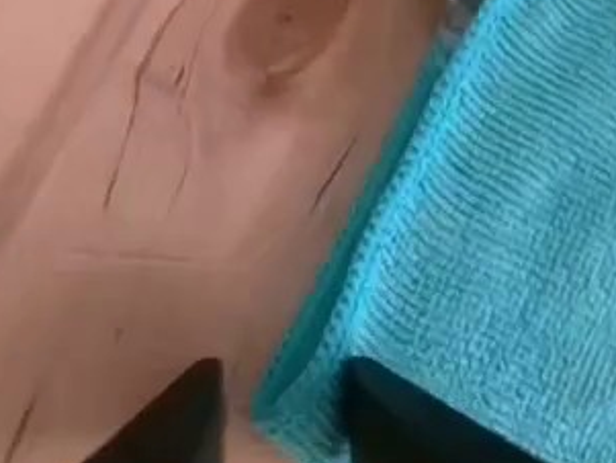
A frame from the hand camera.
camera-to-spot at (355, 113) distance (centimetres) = 11.0
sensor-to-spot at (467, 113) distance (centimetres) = 11.1
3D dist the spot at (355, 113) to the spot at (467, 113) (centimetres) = 1.8
